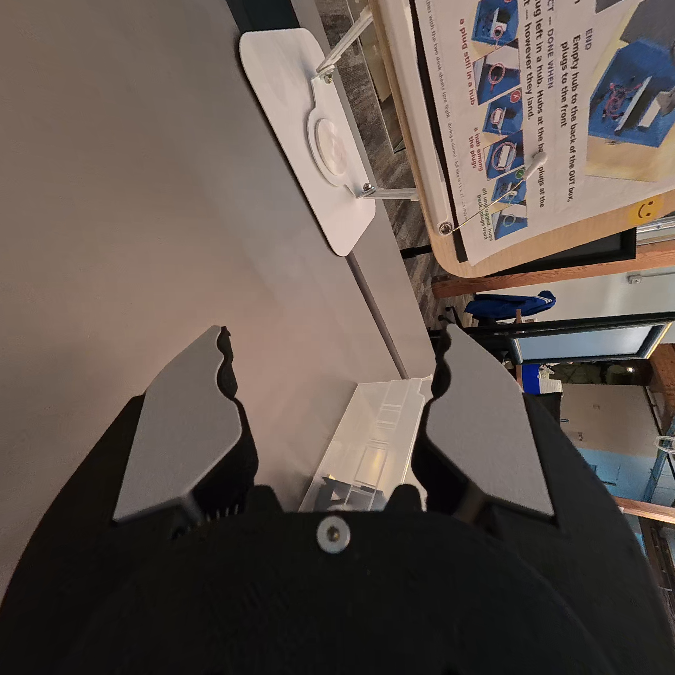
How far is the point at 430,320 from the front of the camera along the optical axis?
302.2 cm

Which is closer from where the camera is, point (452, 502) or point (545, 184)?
point (452, 502)

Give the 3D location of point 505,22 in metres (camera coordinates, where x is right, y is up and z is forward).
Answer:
(0.115, 0.216, 0.194)

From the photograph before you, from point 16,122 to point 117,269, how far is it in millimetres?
76

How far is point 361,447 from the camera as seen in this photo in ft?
1.00

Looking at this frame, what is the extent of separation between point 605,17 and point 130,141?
1.063 feet

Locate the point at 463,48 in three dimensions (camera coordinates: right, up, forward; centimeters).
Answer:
(9.0, 20.6, 20.2)

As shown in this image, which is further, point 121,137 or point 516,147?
point 516,147

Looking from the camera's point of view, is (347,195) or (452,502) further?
(347,195)

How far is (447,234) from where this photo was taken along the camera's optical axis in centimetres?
26.8

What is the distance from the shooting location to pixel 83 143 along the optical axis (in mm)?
160

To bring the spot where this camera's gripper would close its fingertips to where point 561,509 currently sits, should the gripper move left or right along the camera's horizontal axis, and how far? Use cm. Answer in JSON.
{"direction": "right", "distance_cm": 4.7}

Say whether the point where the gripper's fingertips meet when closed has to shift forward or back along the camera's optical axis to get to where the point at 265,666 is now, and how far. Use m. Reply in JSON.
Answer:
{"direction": "back", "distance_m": 0.108}

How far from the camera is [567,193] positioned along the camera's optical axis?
0.26 meters

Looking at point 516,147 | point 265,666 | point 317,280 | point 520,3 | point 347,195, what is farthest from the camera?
point 347,195

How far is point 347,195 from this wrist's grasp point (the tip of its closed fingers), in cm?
30.4

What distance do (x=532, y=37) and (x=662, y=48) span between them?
3.58 inches

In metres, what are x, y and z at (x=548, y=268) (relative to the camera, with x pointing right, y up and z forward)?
(0.555, 0.182, 0.744)

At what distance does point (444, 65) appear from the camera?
0.21 meters

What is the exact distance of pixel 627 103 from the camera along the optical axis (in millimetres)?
216

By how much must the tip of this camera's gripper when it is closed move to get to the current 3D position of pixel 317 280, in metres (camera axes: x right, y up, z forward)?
(-0.022, 0.060, 0.184)

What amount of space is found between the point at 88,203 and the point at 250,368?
0.15 metres

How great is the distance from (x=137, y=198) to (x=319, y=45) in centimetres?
34.4

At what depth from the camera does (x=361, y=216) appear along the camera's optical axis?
41.6cm

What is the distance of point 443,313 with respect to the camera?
11.247 feet

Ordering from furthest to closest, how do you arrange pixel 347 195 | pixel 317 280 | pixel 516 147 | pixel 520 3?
1. pixel 347 195
2. pixel 317 280
3. pixel 516 147
4. pixel 520 3

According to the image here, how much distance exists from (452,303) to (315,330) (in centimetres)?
388.3
